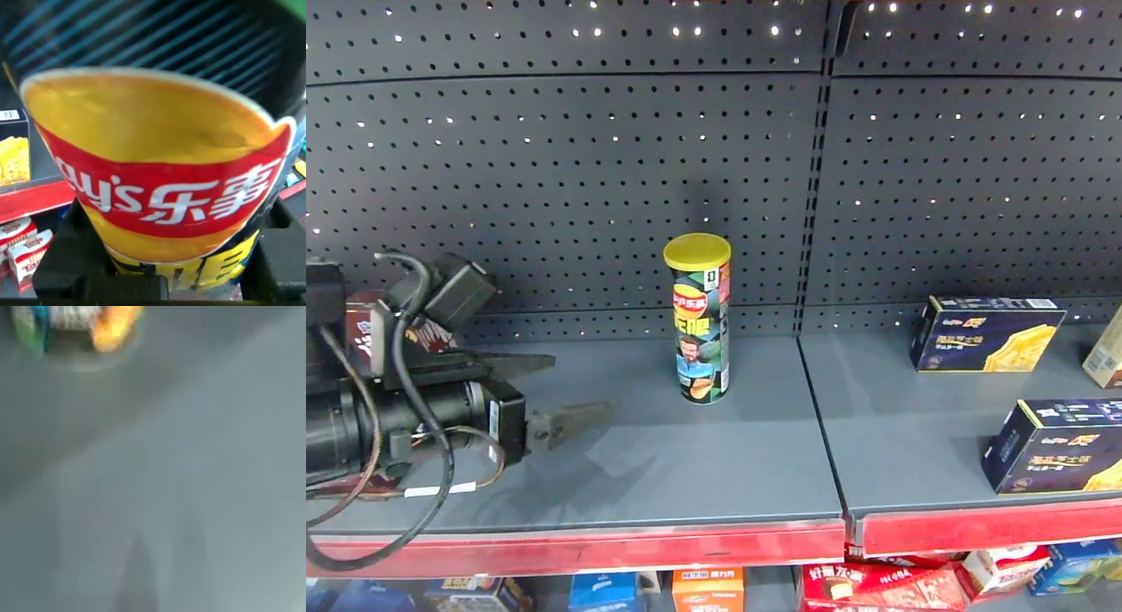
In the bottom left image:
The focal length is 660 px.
The point at (15, 393) lies at roughly 28.9 centimeters from the camera.
In this image, the depth of the point at (40, 498) is roughly 26.7 centimeters.
The point at (217, 393) sits 31.2 centimeters from the camera.
Measured from the camera, the point at (26, 530) is 25.9 centimeters away.
